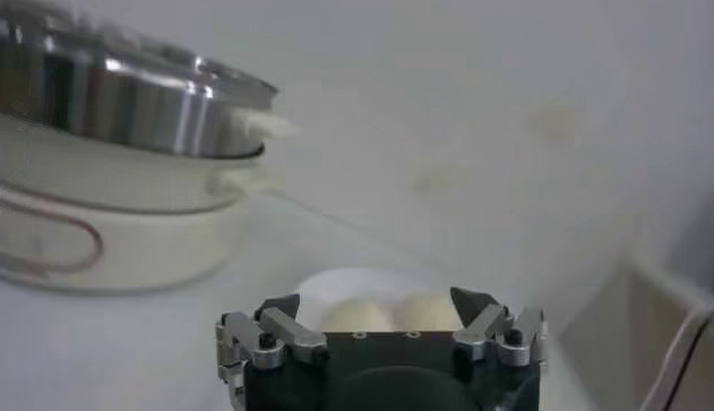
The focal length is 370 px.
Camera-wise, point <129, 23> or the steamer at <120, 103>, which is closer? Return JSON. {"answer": "steamer at <120, 103>"}
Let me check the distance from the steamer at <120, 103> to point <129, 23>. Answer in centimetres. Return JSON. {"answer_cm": 62.0}
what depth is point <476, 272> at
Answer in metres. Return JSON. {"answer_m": 0.702}
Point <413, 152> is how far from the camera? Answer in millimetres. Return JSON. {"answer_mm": 688}
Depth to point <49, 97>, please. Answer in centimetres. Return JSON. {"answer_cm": 26.6}
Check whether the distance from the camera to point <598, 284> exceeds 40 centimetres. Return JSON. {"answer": true}
